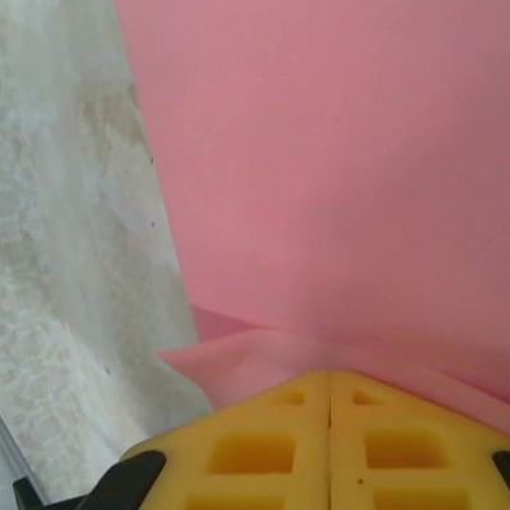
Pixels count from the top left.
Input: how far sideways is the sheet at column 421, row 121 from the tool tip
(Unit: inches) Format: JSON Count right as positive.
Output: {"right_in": 0.5}
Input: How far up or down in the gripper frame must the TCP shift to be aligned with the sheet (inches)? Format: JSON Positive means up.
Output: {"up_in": 2.0}
